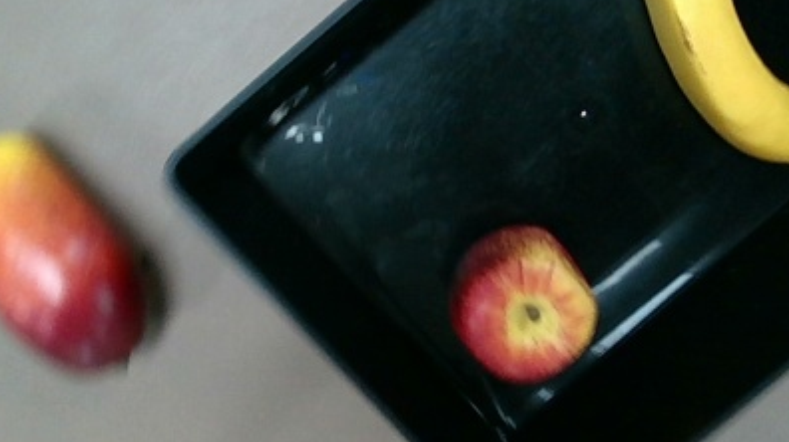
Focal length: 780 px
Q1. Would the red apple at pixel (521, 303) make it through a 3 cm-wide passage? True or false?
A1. False.

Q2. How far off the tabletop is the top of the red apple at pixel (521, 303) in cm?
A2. Approx. 6.4 cm.

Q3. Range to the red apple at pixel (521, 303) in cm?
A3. Approx. 35.4 cm.

